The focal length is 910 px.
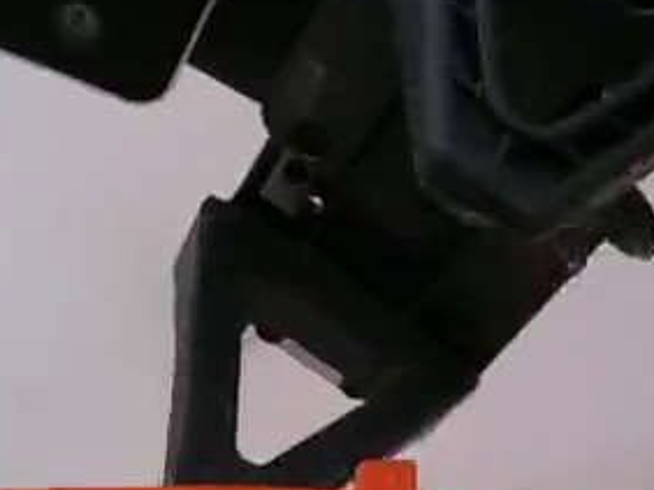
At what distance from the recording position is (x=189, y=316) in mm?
164

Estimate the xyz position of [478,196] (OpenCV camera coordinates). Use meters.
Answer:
(0.016, -0.005, 0.097)

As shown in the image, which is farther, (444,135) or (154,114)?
(154,114)

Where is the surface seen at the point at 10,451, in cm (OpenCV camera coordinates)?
(-22.3, 14.7, 65.0)

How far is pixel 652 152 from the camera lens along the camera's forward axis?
0.390 ft

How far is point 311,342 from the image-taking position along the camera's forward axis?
184 millimetres

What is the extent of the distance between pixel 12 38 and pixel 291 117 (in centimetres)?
5.3

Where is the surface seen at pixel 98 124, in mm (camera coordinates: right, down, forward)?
(-223, -117, 923)

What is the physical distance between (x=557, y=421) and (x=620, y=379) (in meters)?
0.06

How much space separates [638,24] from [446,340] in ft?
0.26

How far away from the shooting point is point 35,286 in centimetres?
79.3

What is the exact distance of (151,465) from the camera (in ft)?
2.65

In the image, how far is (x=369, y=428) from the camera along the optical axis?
0.564 ft

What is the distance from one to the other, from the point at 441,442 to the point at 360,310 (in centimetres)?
53.4

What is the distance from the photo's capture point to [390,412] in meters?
0.18

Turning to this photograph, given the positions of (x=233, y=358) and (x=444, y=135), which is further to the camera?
(x=233, y=358)

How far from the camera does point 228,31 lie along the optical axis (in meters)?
0.20

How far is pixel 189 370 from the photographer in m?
0.15

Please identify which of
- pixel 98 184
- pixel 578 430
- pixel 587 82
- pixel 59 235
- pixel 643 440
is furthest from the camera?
pixel 98 184

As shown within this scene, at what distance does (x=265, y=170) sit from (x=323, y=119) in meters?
0.03

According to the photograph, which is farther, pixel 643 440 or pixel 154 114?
pixel 154 114

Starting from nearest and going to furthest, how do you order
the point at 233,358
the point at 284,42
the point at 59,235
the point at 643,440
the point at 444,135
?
the point at 444,135 → the point at 233,358 → the point at 284,42 → the point at 643,440 → the point at 59,235

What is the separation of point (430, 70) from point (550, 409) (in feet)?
1.95
